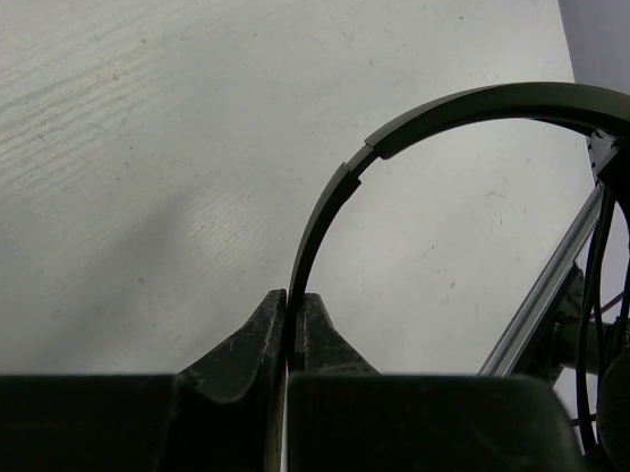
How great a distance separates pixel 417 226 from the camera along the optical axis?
0.369m

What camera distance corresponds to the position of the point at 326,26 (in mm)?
299

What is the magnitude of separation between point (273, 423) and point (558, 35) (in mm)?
578

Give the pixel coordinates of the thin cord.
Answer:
[596, 283]

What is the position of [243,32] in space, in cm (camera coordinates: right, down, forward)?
(-4.1, -11.7, 25.9)

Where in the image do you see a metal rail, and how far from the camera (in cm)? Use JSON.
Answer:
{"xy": [547, 283], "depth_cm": 53.1}

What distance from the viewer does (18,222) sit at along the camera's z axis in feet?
0.632

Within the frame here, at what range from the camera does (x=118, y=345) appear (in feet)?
0.727

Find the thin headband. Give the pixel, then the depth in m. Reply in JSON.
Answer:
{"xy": [457, 108], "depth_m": 0.110}

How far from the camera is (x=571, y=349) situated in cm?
50.9

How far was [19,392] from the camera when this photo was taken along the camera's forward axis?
0.107 feet

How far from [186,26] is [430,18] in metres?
0.217

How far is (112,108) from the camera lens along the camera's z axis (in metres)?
0.216

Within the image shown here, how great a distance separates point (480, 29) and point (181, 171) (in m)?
0.325

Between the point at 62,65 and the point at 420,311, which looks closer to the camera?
the point at 62,65

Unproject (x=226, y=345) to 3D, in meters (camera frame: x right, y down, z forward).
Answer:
(-0.019, 0.024, 0.096)

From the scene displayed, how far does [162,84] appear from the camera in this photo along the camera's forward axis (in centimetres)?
23.1

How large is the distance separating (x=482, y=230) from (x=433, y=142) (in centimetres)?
11.2

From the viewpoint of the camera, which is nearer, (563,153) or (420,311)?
(420,311)

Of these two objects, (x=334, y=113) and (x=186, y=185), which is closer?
(x=186, y=185)
